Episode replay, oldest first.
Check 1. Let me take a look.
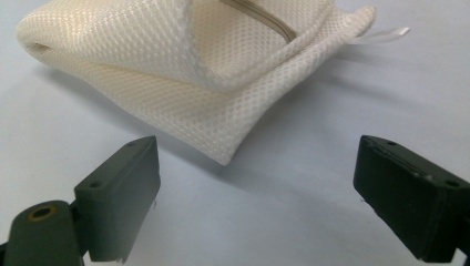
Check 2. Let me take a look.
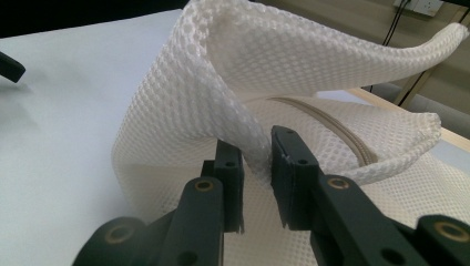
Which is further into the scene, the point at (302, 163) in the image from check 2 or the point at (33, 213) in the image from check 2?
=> The point at (33, 213) in the image from check 2
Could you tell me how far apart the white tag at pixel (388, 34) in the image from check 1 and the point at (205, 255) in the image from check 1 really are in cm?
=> 21.7cm
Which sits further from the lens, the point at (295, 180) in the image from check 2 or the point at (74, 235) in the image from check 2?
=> The point at (74, 235) in the image from check 2
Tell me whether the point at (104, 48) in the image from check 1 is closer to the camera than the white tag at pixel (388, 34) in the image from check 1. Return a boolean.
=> True
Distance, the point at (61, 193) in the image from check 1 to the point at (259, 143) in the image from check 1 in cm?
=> 13.5cm
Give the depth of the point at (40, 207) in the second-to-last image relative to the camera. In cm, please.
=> 6.3cm
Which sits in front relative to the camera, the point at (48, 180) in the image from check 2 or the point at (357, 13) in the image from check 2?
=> The point at (48, 180) in the image from check 2
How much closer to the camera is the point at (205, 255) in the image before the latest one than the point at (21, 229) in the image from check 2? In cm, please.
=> 5.4cm
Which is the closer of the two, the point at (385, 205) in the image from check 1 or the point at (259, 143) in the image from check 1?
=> The point at (385, 205) in the image from check 1
